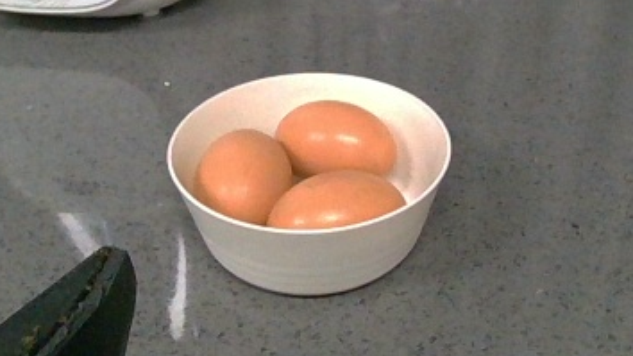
Query: The round white bowl at pixel 306,253: left or right of the hand?
[A] right [B] left
Result: [B] left
Query: How far away along the pointing direction is the round white bowl at pixel 306,253 from the gripper fingertips?
[A] 12.3 centimeters [B] 6.6 centimeters
Result: [A] 12.3 centimeters
